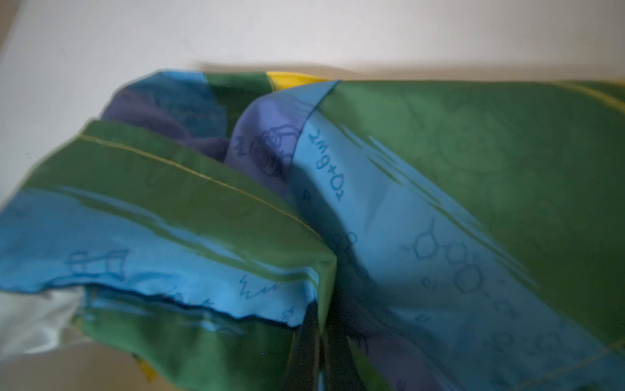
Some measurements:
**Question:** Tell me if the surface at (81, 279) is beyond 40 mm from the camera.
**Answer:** yes

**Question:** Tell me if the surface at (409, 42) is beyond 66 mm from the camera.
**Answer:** yes

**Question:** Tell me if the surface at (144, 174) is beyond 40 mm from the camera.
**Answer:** yes

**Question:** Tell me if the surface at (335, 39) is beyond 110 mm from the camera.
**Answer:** yes

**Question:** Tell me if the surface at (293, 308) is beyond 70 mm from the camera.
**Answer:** yes

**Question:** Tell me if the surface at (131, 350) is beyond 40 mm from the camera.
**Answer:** yes

